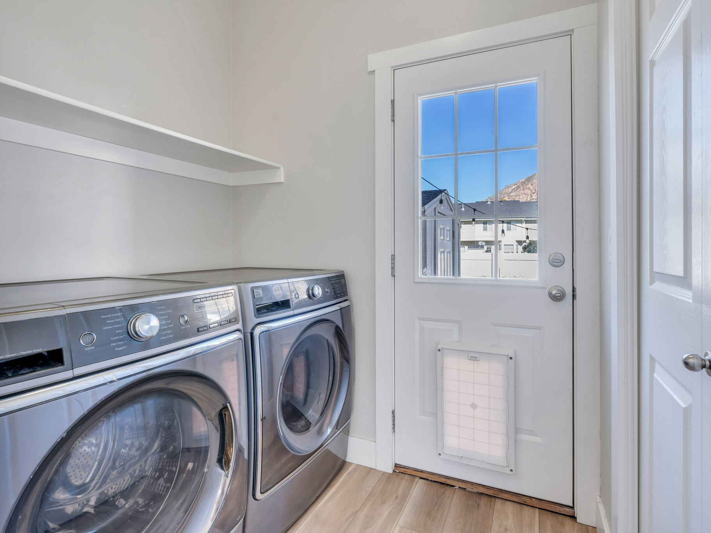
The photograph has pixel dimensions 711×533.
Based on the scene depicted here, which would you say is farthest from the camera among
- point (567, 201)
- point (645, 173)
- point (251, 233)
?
point (251, 233)

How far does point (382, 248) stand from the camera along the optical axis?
5.68 ft

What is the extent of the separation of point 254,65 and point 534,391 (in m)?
2.21

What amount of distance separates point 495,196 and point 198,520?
1525 millimetres

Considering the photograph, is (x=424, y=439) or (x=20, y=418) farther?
(x=424, y=439)

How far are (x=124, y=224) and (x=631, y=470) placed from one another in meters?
2.06

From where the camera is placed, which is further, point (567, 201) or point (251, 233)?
point (251, 233)

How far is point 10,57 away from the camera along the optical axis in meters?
1.27

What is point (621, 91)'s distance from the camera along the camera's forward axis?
1.03 metres

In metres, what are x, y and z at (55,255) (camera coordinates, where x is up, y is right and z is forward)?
(0.04, -1.10, 1.39)

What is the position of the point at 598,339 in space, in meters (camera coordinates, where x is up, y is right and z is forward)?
(-0.28, 0.93, 1.34)

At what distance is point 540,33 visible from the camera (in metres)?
1.42

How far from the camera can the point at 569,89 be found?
55.0 inches

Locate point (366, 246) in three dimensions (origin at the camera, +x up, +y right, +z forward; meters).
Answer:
(0.10, 0.06, 1.79)

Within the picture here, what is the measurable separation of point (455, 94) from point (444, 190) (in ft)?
1.41

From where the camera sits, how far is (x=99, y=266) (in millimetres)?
1520

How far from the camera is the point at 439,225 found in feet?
5.40

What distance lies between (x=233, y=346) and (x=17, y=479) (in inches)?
20.1

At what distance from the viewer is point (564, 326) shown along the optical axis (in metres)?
1.42

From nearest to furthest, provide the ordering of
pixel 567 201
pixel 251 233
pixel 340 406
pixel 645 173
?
pixel 645 173 → pixel 567 201 → pixel 340 406 → pixel 251 233

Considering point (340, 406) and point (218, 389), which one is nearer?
point (218, 389)

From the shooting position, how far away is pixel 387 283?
5.68 ft

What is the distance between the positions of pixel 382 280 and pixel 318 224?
0.46 m
